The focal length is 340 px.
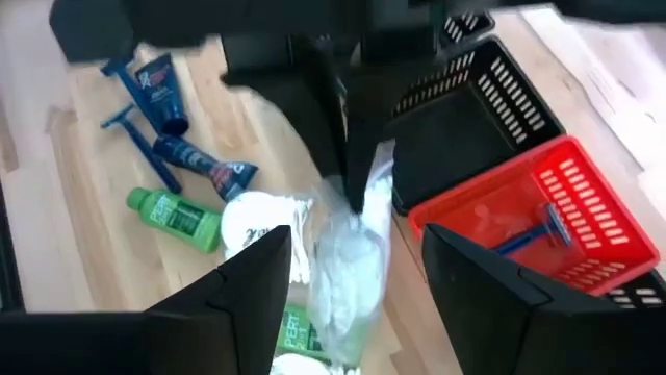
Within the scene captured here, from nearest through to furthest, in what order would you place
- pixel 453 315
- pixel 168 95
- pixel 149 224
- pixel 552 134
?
pixel 453 315
pixel 552 134
pixel 149 224
pixel 168 95

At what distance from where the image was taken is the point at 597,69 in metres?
0.343

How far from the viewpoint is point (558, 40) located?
13.95 inches

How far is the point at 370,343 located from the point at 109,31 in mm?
288

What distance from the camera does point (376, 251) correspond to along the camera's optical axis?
14.6 cm

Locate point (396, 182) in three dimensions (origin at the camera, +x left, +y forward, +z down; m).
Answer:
(-0.064, 0.328, -0.004)

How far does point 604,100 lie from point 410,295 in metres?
0.273

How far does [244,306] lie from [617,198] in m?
0.308

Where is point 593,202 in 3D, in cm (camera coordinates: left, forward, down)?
(-21.6, 27.6, 1.3)

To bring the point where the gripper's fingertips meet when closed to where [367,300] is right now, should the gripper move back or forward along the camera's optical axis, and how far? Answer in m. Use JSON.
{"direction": "forward", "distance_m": 0.034}

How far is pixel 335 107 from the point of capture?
13.8 centimetres

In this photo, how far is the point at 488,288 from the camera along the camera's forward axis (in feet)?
0.232

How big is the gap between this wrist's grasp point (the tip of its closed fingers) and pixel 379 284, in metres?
0.044

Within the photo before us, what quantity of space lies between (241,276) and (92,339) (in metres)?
0.037

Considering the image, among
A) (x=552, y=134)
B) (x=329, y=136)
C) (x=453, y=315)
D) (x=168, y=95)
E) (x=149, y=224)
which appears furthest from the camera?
(x=168, y=95)

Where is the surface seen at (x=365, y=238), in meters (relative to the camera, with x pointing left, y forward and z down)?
(-0.015, 0.147, 0.022)

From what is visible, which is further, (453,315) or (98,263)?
(98,263)

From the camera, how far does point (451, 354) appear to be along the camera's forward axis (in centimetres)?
29.1

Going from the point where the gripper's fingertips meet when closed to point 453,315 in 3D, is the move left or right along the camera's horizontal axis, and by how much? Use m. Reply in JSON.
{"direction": "right", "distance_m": 0.021}

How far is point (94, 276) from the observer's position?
329 mm

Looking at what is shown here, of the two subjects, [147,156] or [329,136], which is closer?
[329,136]

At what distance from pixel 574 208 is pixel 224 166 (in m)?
0.317

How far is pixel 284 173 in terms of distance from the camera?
341 mm

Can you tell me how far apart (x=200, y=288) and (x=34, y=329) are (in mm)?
33

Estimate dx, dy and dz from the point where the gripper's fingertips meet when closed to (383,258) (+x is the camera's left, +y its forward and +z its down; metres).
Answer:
(-0.012, 0.039, 0.013)

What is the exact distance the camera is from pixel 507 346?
0.214 feet

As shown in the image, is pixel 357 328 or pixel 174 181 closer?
pixel 357 328
